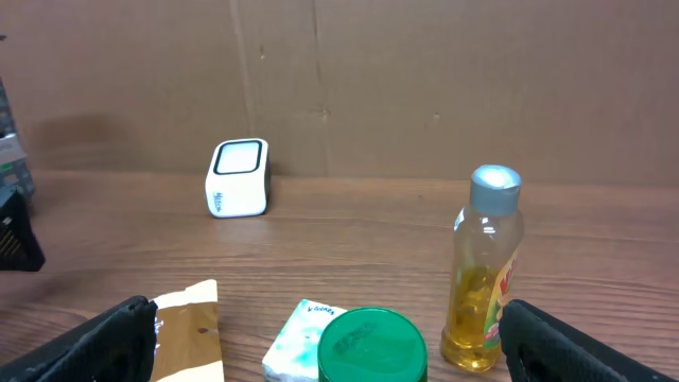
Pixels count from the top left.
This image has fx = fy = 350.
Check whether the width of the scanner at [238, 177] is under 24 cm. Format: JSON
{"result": true}
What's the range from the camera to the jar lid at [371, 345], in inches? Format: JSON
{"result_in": 8.2}
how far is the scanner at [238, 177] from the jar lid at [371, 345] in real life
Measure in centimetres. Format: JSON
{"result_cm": 37.0}
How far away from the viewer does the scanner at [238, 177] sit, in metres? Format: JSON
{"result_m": 0.517}
